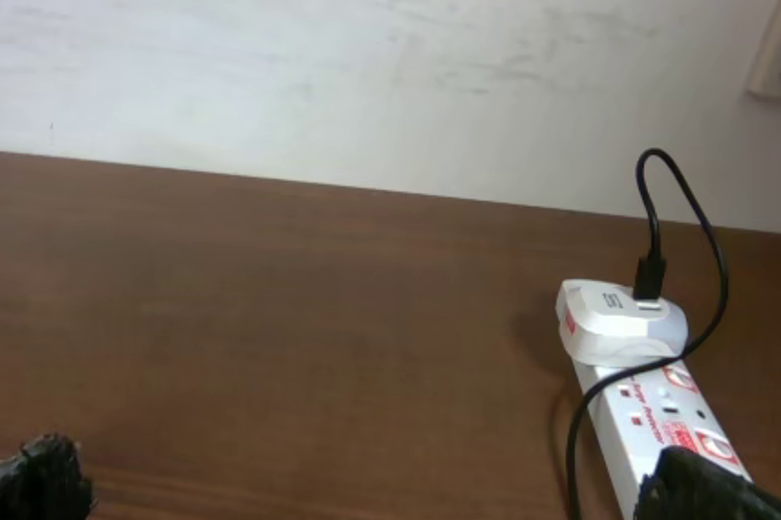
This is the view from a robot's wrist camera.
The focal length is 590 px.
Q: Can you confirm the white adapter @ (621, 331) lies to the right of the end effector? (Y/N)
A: Y
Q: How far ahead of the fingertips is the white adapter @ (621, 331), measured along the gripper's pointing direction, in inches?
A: Roughly 8.9 in
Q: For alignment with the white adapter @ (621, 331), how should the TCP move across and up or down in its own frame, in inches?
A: 5.7 in right / 4.5 in down
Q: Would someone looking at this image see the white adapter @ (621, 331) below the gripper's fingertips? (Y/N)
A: N
